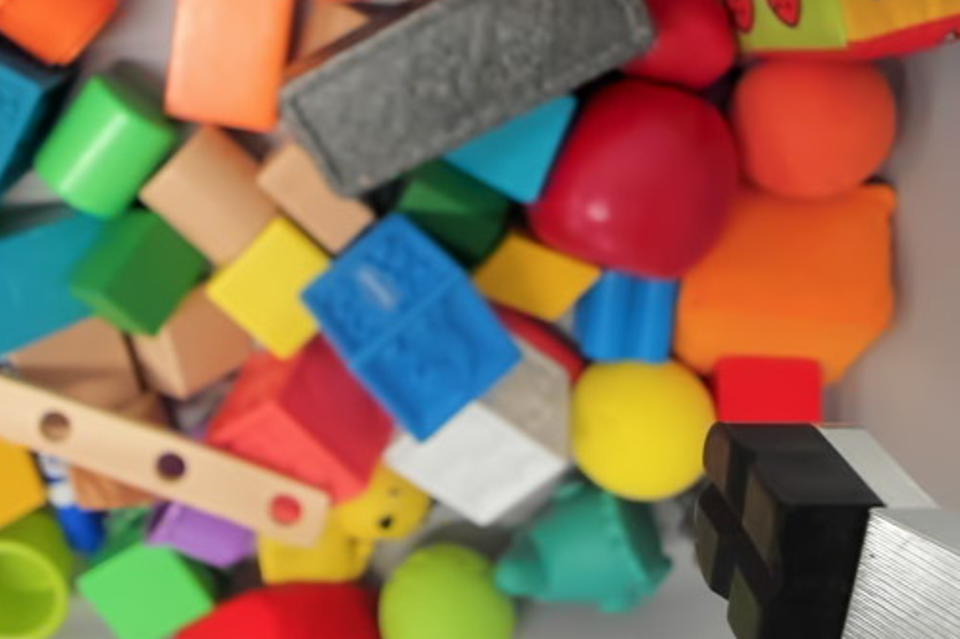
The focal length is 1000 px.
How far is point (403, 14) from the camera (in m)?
0.34
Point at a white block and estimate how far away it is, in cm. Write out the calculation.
Pixel: (480, 457)
Edge pixels: (430, 493), (570, 392)
Apparent size = √((570 - 430)² + (493 - 392)²) = 173 px
Actual size ≈ 7.2 cm
Depth = focal length · actual size / apparent size = 1000 · 7.2 / 173 = 41.6 cm
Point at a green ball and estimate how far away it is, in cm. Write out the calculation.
Pixel: (445, 599)
Edge pixels: (379, 595), (506, 595)
Apparent size = 506 - 379 = 127 px
Actual size ≈ 5.6 cm
Depth = focal length · actual size / apparent size = 1000 · 5.6 / 127 = 44.1 cm
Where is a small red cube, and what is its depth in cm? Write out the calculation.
Pixel: (768, 389)
Edge pixels: (714, 389), (822, 389)
Apparent size = 822 - 714 = 108 px
Actual size ≈ 4.3 cm
Depth = focal length · actual size / apparent size = 1000 · 4.3 / 108 = 39.8 cm
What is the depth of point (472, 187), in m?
0.39
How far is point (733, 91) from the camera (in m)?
0.40
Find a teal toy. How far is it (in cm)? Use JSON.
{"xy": [585, 549], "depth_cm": 42.4}
